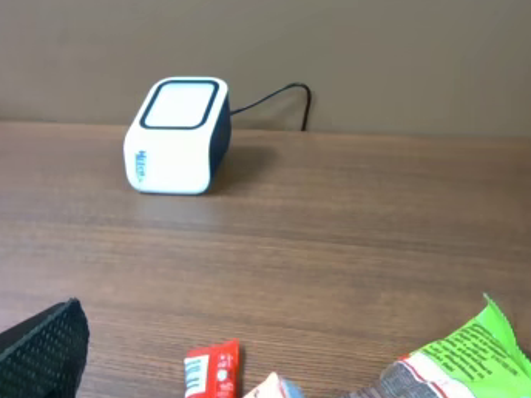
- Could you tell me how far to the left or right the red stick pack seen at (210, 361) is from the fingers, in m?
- 0.073 meters left
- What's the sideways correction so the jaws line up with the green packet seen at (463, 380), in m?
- 0.072 meters right
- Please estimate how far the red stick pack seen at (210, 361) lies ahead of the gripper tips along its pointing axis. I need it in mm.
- 151 millimeters
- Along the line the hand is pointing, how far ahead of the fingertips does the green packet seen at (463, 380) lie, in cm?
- 11.9 centimeters
